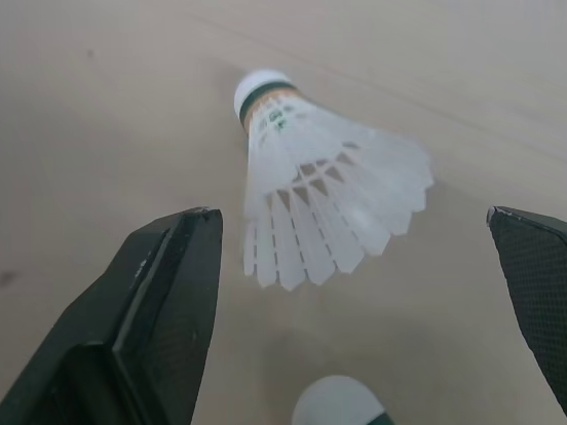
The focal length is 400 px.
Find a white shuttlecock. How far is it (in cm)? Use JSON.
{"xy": [335, 185], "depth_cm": 15.7}
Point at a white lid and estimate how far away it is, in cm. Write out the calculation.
Location: (256, 79)
Opposite edges: (234, 100), (278, 72)
Span in pixels = √((278 − 234)² + (100 − 72)²) = 52 px
Real span ≈ 2.0 cm
Depth = focal length × real span ÷ span in pixels = 400 × 2.0 ÷ 52 = 15.4 cm
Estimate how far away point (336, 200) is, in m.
0.15
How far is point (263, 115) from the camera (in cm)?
14.4
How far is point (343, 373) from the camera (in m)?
0.11
